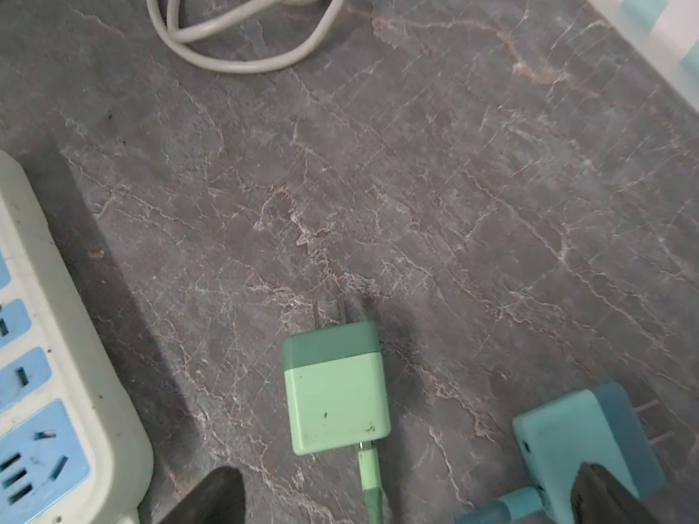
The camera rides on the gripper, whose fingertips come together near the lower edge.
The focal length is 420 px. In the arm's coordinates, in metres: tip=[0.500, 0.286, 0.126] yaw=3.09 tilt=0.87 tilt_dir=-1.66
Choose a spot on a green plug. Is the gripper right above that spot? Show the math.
Green plug: pixel (338, 394)
Going straight down, the gripper lands at: (394, 474)
Error right in the image ≈ -0.024 m
Error up in the image ≈ 0.030 m
Image right, in the arm's axes = (cos(yaw), sin(yaw)) = (cos(3.09), sin(3.09)) = (-0.999, 0.052)
Image up, in the arm's axes = (-sin(yaw), cos(yaw)) = (-0.052, -0.999)
Move = error right · image right + error up · image up = -0.024 · (-0.999, 0.052) + 0.030 · (-0.052, -0.999) = (0.022, -0.031) m
Target = tip + move = (0.500, 0.286) + (0.022, -0.031) = (0.522, 0.255) m
Length of the move = √(0.022² + (-0.031)²) = 0.038 m
Lined up (within 0.02 m)? 0.038 ≥ 0.02, so no
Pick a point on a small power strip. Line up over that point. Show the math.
Small power strip: pixel (4, 352)
Going straight down, the gripper lands at: (394, 474)
Error right in the image ≈ -0.163 m
Error up in the image ≈ 0.046 m
Image right, in the arm's axes = (cos(yaw), sin(yaw)) = (cos(3.09), sin(3.09)) = (-0.999, 0.052)
Image up, in the arm's axes = (-sin(yaw), cos(yaw)) = (-0.052, -0.999)
Move = error right · image right + error up · image up = -0.163 · (-0.999, 0.052) + 0.046 · (-0.052, -0.999) = (0.160, -0.054) m
Target = tip + move = (0.500, 0.286) + (0.160, -0.054) = (0.660, 0.232) m
Length of the move = √(0.160² + (-0.054)²) = 0.169 m
Lined up to begin with (within 0.02 m)? 0.169 ≥ 0.02, so no
